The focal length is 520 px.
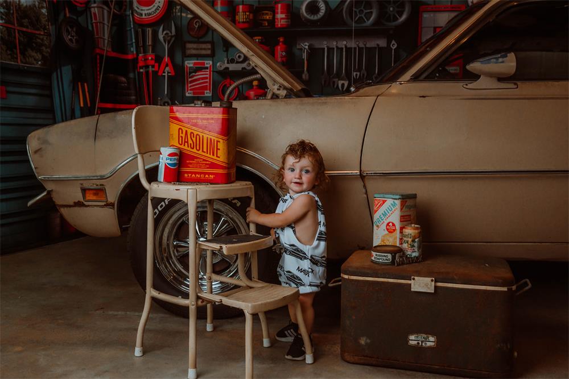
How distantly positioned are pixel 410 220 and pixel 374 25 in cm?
327

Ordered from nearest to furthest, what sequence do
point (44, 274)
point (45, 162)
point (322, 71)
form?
point (45, 162) → point (44, 274) → point (322, 71)

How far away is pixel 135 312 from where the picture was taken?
9.02 ft

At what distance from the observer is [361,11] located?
16.6 ft

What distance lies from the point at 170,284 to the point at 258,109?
3.11 feet

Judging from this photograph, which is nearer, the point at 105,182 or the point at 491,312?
the point at 491,312

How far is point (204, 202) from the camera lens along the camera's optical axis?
8.27 ft

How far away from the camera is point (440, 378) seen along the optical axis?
6.49 feet

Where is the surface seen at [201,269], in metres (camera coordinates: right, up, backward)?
(-0.43, -0.41, -2.65)

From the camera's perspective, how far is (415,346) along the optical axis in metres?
2.00

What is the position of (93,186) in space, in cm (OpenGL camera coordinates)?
(-97, 2, -264)

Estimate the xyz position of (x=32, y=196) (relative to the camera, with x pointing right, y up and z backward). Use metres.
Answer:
(-2.08, -0.06, -4.30)

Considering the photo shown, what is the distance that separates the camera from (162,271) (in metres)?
2.53

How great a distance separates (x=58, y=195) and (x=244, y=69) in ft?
9.13

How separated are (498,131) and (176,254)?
1.62 metres

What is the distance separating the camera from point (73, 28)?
15.6ft

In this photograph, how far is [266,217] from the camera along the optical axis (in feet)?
7.18

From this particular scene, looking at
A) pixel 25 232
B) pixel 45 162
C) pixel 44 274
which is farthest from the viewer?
pixel 25 232

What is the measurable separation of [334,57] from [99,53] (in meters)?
2.29

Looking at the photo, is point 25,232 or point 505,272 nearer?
point 505,272

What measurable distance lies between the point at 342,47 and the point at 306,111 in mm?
2953

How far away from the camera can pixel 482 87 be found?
95.0 inches

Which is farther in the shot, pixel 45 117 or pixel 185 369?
pixel 45 117
